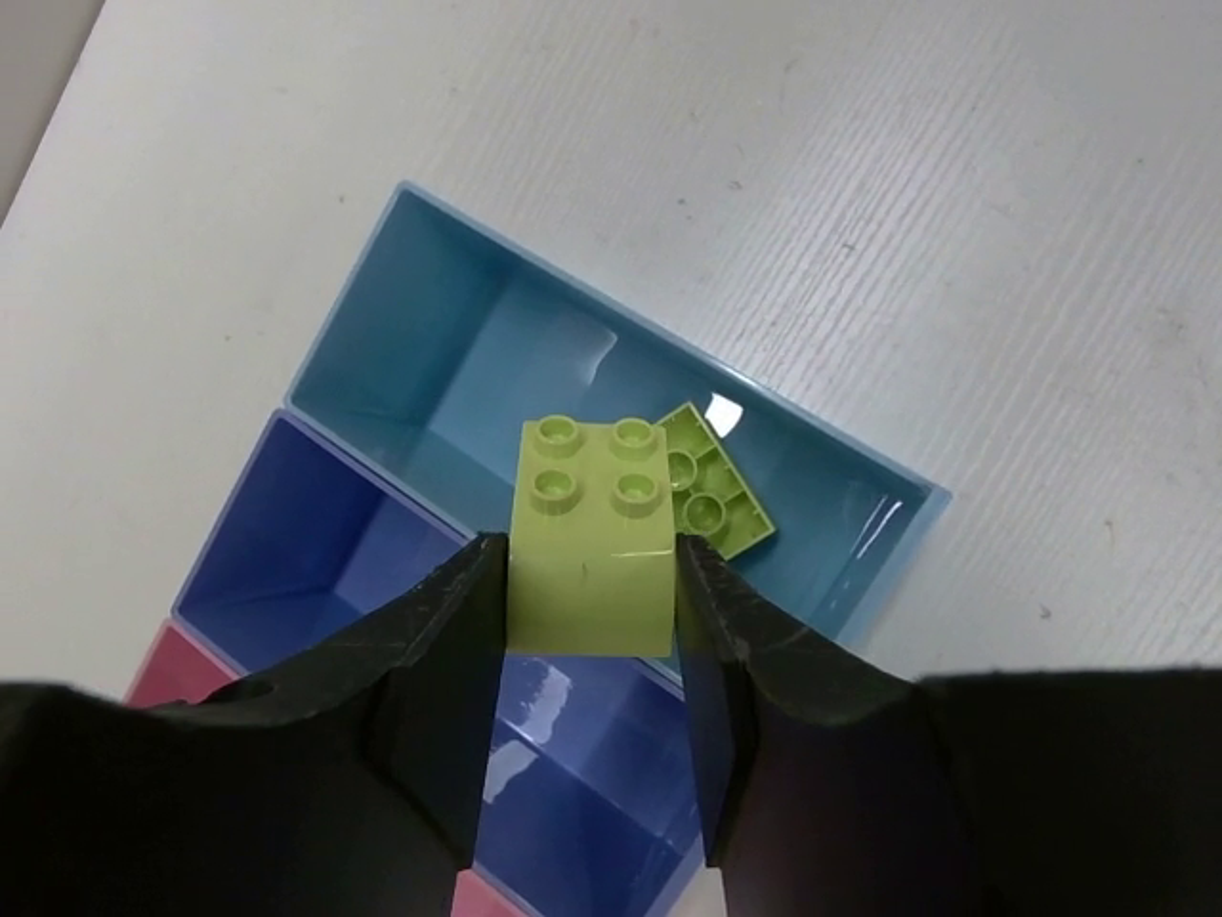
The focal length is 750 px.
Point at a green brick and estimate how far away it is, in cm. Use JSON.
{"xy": [592, 533], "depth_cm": 13.8}
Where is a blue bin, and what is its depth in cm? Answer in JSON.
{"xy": [455, 339], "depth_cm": 27.0}
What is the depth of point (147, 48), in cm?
32.4
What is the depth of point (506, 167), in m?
0.277
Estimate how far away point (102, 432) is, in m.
0.326
